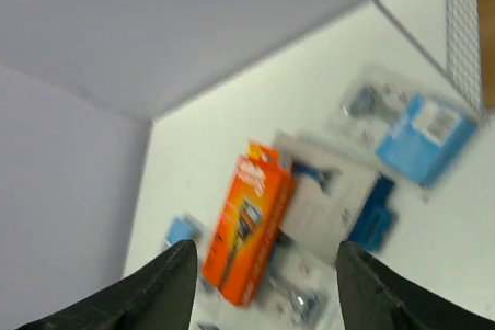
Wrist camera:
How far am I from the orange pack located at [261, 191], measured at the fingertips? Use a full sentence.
The distance separating the orange pack located at [261, 191] from the fingertips is 39.5 centimetres.
